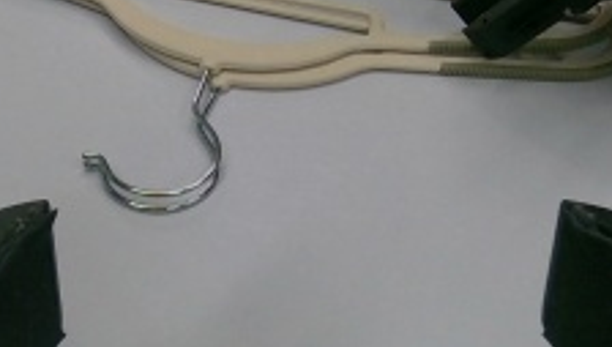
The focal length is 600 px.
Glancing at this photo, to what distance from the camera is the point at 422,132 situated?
10.65 inches

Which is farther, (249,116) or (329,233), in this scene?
(249,116)

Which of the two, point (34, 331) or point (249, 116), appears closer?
point (34, 331)

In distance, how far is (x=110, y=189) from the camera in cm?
22.0

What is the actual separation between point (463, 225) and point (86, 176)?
148mm

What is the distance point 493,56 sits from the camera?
306 millimetres

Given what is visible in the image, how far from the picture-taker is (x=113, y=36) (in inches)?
11.35

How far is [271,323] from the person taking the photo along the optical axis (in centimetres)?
19.4

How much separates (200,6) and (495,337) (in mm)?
219

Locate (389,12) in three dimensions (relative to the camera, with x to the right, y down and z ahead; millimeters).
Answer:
(45, -88, 336)

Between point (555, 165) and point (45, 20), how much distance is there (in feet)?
0.823

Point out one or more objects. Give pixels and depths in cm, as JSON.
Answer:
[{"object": "hook", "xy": [217, 159], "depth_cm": 23.7}]

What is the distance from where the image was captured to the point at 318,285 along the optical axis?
0.207 meters

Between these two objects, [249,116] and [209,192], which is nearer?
[209,192]

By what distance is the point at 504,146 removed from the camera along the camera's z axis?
272mm

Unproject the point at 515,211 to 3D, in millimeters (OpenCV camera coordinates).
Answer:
(82, 16, 246)

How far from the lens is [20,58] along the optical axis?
0.875 ft

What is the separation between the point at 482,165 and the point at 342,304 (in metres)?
0.098
